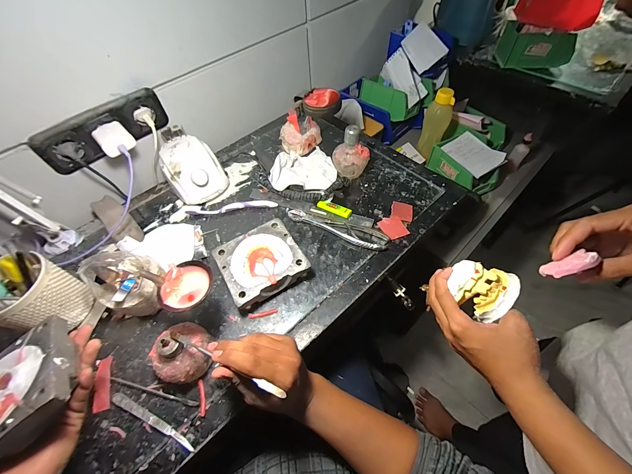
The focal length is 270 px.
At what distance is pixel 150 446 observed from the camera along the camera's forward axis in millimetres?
346

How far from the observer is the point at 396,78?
2.600 feet

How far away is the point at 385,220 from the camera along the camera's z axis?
0.529 metres

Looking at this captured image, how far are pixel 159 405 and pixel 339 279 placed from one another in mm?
310

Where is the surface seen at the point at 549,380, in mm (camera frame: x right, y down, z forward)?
(305, 188, 359)

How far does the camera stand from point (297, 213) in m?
0.543

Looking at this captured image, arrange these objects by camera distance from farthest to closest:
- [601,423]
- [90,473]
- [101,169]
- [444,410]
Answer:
1. [444,410]
2. [101,169]
3. [90,473]
4. [601,423]

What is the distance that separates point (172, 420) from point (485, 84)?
2.089 meters

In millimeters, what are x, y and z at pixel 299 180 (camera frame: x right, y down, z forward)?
(-33, -113, 551)

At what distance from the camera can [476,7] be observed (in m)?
0.782

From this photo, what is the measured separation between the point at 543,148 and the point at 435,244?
0.540m

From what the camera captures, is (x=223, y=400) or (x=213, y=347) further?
(x=223, y=400)

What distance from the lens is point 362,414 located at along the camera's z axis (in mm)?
361

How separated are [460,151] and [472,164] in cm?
5.7

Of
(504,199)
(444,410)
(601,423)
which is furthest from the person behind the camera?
(444,410)

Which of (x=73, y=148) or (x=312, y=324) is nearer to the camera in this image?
(x=312, y=324)

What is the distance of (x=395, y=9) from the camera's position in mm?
802

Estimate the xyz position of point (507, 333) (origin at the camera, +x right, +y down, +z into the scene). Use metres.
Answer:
(0.193, 0.098, 0.278)

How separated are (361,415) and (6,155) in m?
0.666

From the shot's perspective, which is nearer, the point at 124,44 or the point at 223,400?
the point at 223,400

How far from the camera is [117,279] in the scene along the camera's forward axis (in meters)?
0.403

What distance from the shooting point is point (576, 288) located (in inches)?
44.17

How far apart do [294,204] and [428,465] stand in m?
0.446
